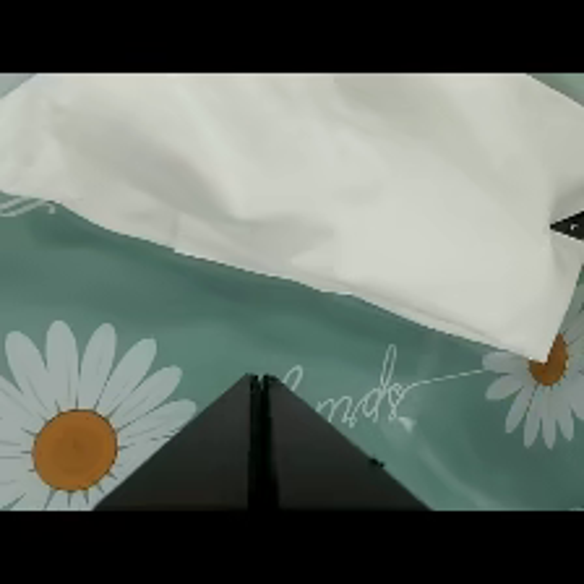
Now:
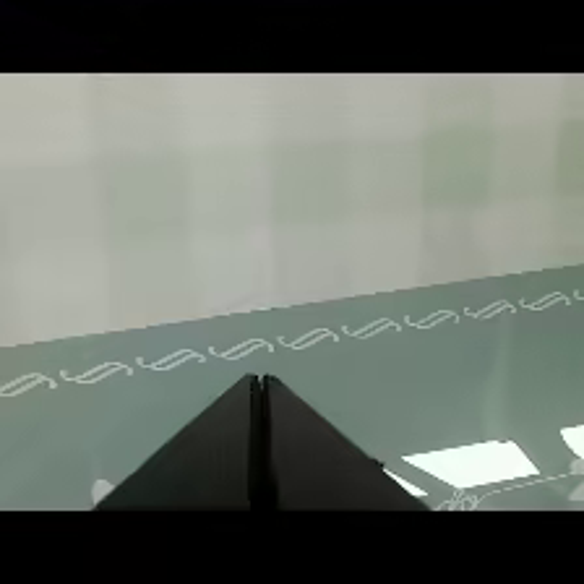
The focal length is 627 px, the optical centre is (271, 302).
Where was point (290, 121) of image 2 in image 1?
out of view
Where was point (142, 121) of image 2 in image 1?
out of view
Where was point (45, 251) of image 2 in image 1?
out of view
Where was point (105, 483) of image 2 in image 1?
[20, 335]
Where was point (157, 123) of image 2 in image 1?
out of view
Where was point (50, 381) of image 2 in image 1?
out of view
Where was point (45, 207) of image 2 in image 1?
out of view
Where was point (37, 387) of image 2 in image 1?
out of view
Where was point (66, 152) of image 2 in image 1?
out of view
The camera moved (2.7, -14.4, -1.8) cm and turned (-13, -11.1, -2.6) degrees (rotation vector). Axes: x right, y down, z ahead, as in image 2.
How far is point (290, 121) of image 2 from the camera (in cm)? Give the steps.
In image 1: out of view, so can't triangulate
Estimated depth ≈ 29.2 cm
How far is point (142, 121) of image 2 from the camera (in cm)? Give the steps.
In image 1: out of view, so can't triangulate
Estimated depth ≈ 27.4 cm
